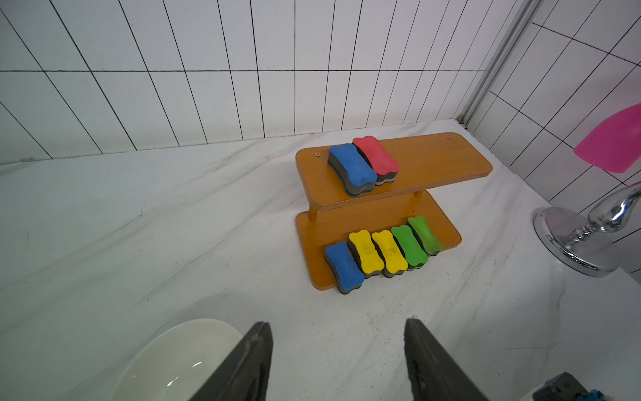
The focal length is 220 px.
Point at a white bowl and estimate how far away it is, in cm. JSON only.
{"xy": [172, 366], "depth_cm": 24.7}
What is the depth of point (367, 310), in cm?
32.7
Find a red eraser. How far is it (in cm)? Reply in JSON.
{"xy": [379, 159], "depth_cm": 28.4}
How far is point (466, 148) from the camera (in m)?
0.36
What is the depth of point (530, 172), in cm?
64.7
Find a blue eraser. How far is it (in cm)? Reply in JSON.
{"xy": [348, 274], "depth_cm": 32.3}
